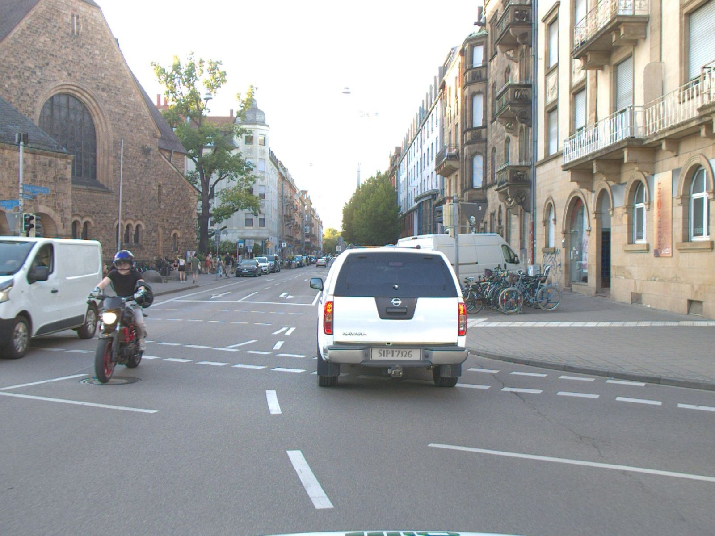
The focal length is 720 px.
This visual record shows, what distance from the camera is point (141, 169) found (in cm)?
5561

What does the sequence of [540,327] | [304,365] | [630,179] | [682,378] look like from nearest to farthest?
[682,378] → [304,365] → [540,327] → [630,179]

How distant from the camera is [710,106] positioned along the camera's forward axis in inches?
607

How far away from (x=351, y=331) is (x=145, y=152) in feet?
169

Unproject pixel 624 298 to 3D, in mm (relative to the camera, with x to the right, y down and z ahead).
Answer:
(7881, 846, 21179)

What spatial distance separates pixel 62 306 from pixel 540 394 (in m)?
8.87

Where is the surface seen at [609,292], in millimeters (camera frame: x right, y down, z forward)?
(8371, 793, 23928)

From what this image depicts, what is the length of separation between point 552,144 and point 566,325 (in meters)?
16.3

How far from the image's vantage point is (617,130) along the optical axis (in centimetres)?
2079

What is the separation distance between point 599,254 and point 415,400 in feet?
60.9

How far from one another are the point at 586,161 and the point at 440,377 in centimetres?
1652

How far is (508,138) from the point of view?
3919 cm

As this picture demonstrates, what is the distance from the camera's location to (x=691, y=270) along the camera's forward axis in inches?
719

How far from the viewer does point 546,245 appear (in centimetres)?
3102

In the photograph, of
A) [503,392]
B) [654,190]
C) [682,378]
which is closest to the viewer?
[503,392]

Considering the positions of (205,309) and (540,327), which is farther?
(205,309)

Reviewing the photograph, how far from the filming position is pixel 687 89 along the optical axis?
17481 millimetres

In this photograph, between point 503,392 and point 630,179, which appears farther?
point 630,179

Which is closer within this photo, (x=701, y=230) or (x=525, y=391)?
(x=525, y=391)

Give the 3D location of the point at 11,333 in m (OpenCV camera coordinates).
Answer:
(-5.52, 1.00, 11.57)

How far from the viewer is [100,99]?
2029 inches

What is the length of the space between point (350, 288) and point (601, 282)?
18865mm

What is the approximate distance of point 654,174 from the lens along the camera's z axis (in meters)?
20.3
